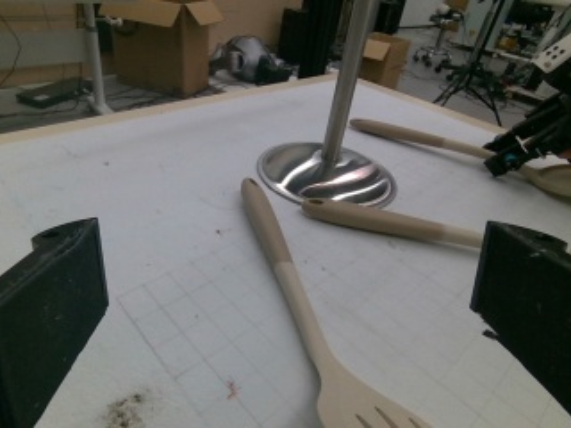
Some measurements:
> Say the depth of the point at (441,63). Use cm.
Estimated at 354.3 centimeters.
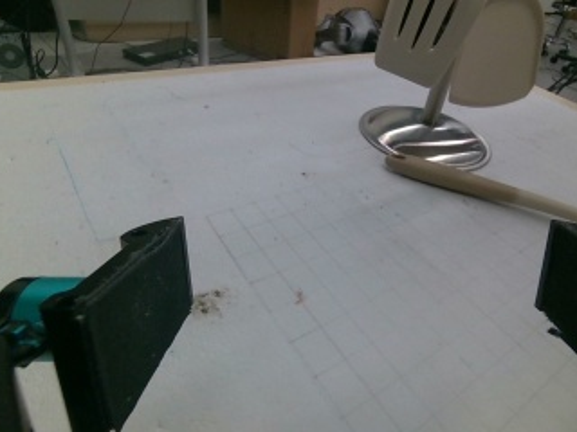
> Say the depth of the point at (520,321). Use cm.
Estimated at 23.8 centimeters.
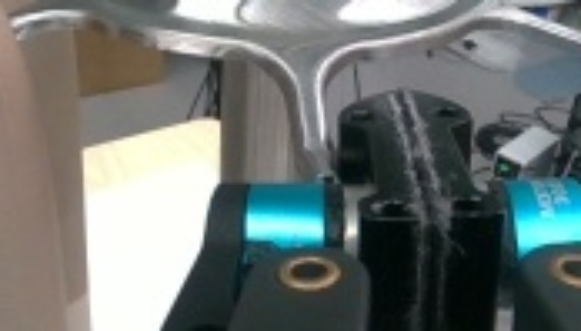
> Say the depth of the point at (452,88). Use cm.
Estimated at 237.0 centimeters.
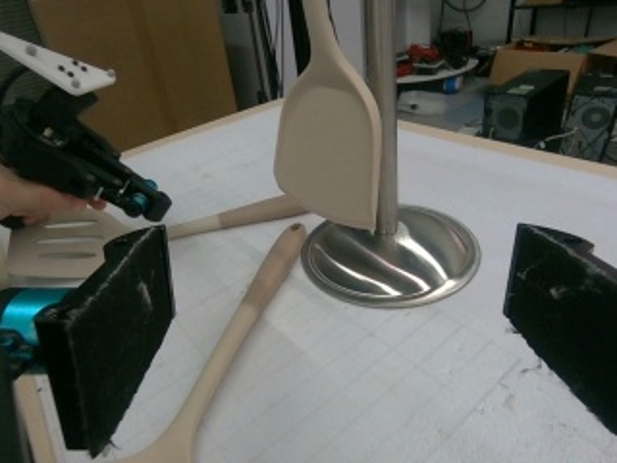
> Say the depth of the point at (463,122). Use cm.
Estimated at 235.1 centimeters.
